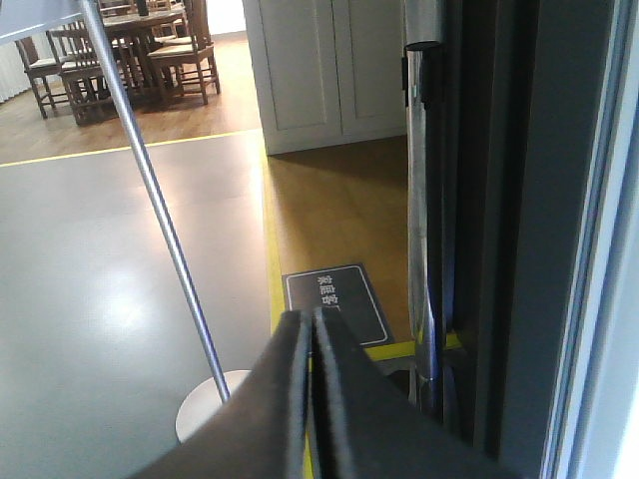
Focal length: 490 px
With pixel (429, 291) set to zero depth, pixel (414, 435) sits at -0.95 metres.
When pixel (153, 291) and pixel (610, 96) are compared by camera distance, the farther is pixel (153, 291).
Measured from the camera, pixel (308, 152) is 2.97 metres away.
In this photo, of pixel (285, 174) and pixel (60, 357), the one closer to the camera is pixel (60, 357).
